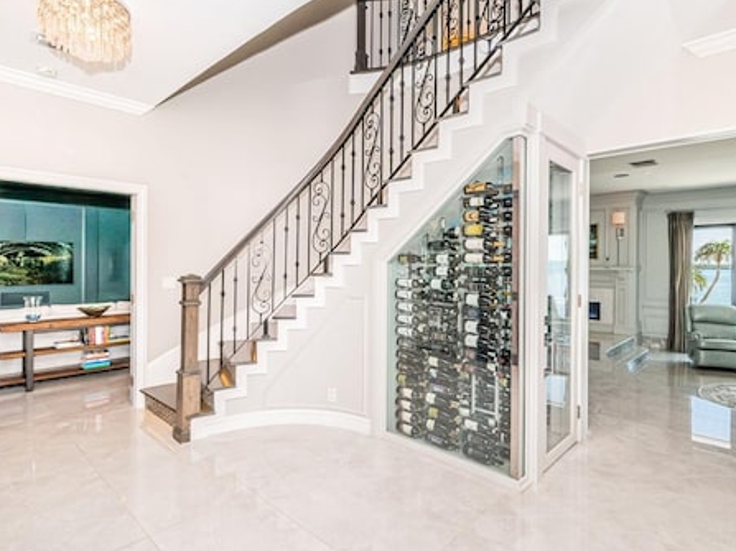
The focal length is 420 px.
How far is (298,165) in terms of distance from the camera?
5.10 metres

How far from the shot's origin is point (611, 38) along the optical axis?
99.6 inches

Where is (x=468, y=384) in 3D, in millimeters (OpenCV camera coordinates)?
(702, 753, 2923)

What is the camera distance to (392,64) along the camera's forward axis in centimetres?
312

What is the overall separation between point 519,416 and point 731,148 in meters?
4.25

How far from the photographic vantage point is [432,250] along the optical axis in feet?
10.1

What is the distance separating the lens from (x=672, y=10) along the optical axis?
250 centimetres

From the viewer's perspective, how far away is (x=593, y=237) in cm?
806

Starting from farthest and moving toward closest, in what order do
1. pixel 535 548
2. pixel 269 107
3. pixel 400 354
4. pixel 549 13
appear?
pixel 269 107 > pixel 400 354 > pixel 549 13 > pixel 535 548

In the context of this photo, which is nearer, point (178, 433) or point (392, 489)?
point (392, 489)

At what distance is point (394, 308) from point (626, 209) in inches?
251

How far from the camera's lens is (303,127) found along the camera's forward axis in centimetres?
510

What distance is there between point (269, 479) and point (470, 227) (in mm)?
2106

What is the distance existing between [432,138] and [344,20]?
2.63 metres

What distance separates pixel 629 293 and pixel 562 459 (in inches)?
229

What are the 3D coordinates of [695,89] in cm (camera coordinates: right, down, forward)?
(221, -125, 280)

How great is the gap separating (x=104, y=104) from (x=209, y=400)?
2827 millimetres

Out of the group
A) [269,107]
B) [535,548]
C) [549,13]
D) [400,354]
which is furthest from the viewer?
[269,107]

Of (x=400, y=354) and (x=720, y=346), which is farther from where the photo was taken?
(x=720, y=346)

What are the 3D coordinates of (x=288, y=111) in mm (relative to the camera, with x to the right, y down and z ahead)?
(-928, -1958, 5074)

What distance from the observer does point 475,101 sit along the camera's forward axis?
272cm

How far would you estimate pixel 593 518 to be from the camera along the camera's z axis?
2.26 metres
